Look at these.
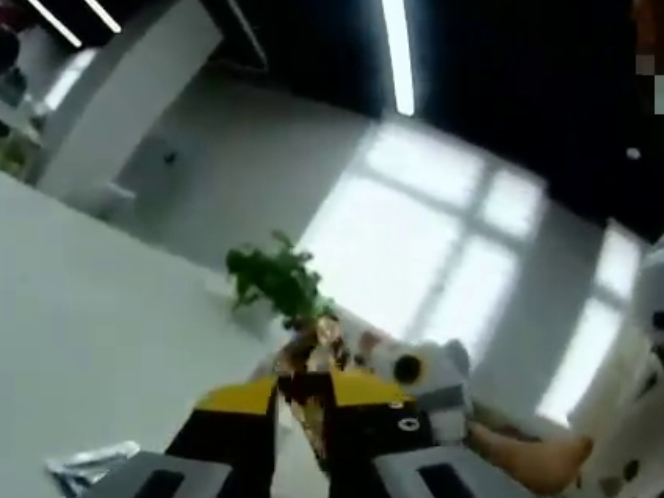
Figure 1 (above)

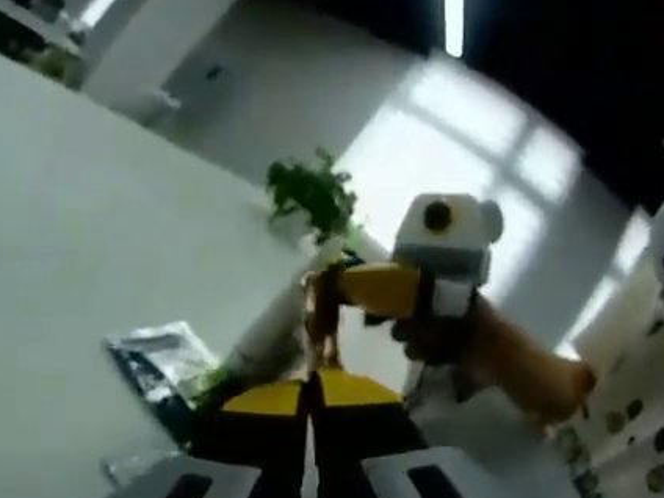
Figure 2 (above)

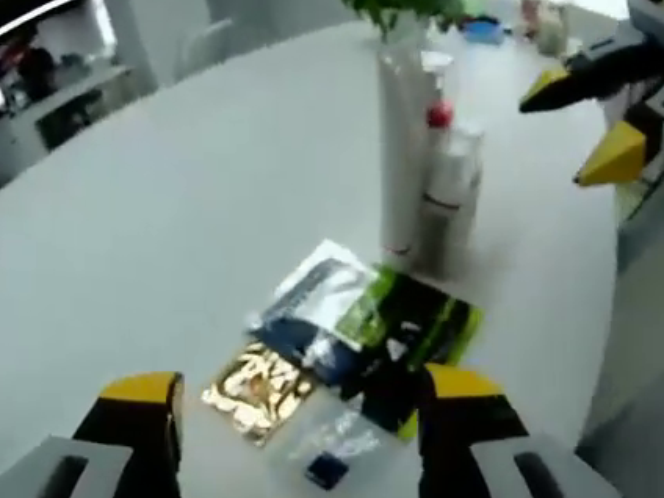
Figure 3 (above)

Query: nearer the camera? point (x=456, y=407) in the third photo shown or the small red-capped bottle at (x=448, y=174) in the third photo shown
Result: point (x=456, y=407) in the third photo shown
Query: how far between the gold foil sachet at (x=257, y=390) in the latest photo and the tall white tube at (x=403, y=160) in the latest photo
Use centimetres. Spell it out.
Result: nineteen centimetres
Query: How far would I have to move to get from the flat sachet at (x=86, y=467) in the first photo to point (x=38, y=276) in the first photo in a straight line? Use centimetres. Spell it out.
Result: thirty-eight centimetres
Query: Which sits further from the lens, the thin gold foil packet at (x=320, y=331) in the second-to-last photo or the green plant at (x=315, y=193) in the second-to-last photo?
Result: the green plant
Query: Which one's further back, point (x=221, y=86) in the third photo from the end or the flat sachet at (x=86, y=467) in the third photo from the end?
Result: point (x=221, y=86) in the third photo from the end
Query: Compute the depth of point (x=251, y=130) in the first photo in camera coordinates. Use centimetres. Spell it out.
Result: three hundred nine centimetres
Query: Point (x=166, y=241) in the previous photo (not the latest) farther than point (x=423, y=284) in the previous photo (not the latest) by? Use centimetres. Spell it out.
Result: twenty-nine centimetres
